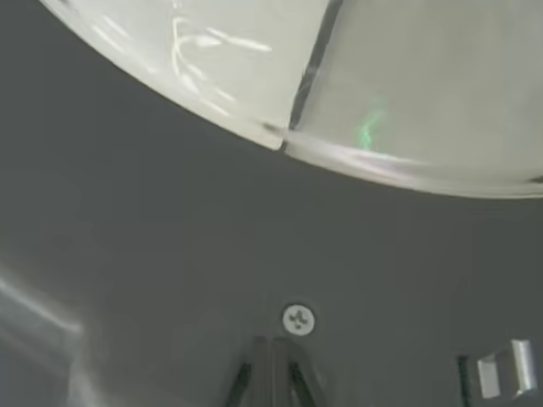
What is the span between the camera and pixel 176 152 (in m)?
0.123

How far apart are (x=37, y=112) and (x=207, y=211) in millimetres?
43

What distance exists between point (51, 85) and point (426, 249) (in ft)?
0.303

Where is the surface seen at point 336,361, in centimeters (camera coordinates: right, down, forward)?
(1.3, 3.2, 10.7)

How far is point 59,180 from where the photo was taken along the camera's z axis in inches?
4.41

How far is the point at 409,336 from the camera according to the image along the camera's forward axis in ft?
0.369

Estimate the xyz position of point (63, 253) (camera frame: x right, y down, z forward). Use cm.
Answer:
(-4.1, 1.0, 10.5)

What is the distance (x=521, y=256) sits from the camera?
130 millimetres

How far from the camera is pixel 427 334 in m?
0.114

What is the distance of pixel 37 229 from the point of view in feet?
0.348

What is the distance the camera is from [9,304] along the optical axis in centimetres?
10.0

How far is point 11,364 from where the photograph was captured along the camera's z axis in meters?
0.097

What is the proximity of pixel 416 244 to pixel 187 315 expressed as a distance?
2.16 inches

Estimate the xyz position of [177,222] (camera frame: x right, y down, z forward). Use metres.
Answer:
(-0.020, 0.004, 0.114)

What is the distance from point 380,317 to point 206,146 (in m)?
0.054

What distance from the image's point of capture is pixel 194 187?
119 mm
